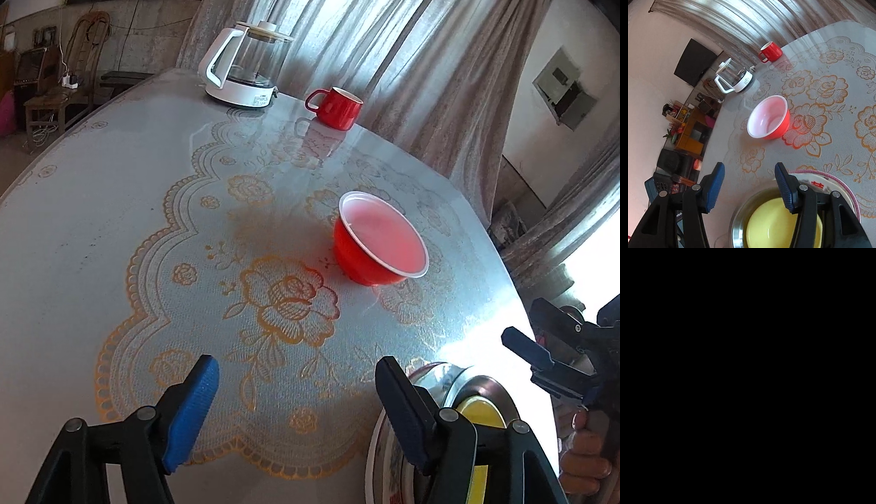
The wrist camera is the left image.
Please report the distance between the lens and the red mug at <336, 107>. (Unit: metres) 0.539 metres.
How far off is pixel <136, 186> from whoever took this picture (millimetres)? 229 millimetres.
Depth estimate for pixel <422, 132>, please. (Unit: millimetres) 1548 millimetres.
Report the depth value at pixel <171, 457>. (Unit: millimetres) 52 millimetres.
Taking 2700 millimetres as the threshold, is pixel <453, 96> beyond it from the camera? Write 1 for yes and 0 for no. 0
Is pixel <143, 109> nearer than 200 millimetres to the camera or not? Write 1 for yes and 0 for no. 0
